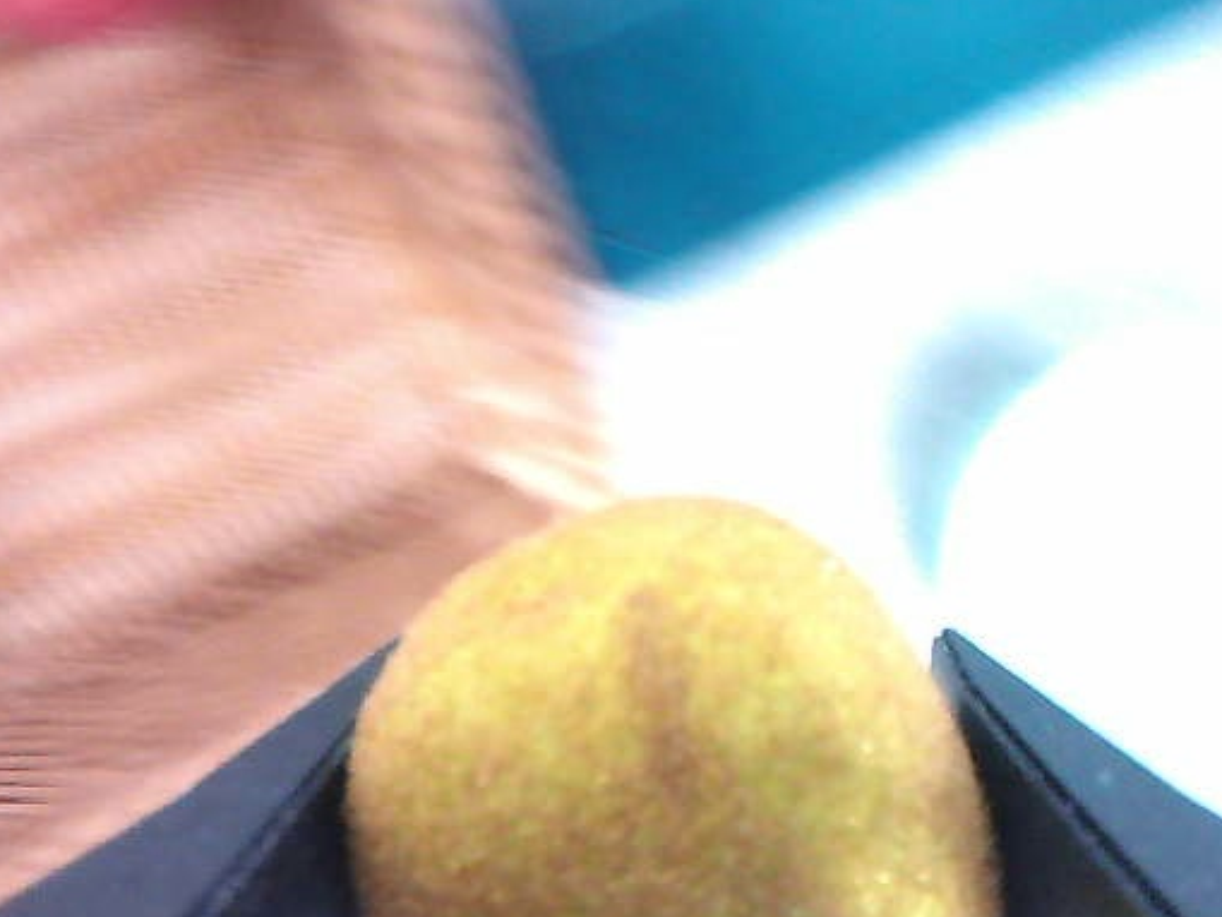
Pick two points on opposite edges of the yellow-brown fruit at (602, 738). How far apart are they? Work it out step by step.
Real size ≈ 5.3 cm
Edge pixels: (354, 738), (961, 738)
Size in pixels = 961 - 354 = 607 px
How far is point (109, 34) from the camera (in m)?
0.219
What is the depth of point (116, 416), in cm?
26.1
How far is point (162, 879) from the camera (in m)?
0.076
